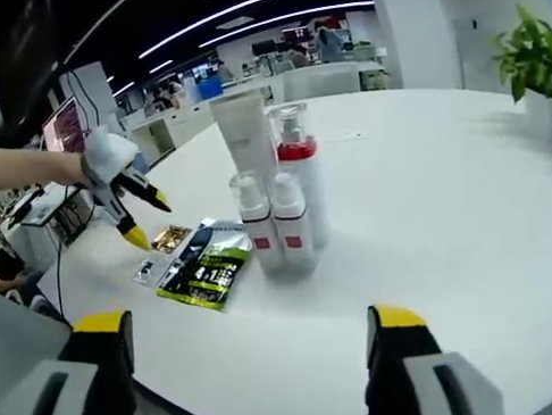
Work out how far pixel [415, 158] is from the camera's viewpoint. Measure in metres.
About 0.402 metres.
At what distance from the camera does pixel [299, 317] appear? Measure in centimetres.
About 21.8 centimetres.
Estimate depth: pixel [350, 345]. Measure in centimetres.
About 18.0 centimetres.
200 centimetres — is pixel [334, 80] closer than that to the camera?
Yes.
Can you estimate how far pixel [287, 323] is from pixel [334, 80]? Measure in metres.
About 1.185 metres.
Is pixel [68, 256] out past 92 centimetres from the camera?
No.
